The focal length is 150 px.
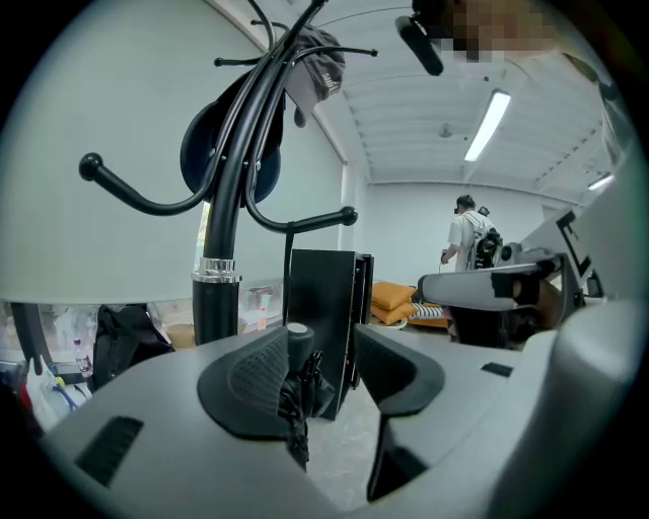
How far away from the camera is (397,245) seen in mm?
2745

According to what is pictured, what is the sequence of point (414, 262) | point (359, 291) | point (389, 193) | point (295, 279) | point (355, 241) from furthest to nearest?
point (389, 193), point (414, 262), point (355, 241), point (359, 291), point (295, 279)

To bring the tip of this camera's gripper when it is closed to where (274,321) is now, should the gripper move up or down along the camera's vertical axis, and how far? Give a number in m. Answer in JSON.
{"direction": "down", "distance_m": 0.503}

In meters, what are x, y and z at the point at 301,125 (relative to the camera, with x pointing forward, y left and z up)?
(0.280, 0.046, 0.294)

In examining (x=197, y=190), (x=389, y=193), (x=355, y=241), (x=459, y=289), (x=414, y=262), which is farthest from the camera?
(x=389, y=193)

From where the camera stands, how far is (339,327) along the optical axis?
0.696m

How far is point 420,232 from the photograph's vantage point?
2.575m

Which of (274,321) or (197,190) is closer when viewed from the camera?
(197,190)

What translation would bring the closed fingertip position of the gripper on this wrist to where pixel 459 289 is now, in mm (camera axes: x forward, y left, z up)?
(-13, -103, 26)

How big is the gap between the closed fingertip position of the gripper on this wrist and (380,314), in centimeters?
140.8

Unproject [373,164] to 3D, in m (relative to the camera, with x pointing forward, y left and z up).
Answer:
(2.642, -1.002, 1.783)

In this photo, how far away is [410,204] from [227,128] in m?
3.279

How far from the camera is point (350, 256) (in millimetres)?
702

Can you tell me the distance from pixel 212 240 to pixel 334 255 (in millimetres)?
622

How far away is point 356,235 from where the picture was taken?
7.457ft

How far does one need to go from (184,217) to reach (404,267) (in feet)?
9.986

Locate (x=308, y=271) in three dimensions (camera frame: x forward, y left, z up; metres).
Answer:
(0.775, 0.069, -0.078)

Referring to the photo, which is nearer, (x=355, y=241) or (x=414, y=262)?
(x=355, y=241)

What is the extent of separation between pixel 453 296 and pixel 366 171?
3217 millimetres

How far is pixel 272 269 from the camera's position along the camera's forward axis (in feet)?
3.458

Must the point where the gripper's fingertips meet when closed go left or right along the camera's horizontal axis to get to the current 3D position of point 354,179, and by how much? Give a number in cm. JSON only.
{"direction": "right", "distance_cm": 48.5}

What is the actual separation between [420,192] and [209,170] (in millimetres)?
3454

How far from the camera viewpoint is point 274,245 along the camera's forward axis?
1059mm

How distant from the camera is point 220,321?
0.429 feet

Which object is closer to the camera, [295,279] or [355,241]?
[295,279]

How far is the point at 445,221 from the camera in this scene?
2378mm

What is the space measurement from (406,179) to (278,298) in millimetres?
3130
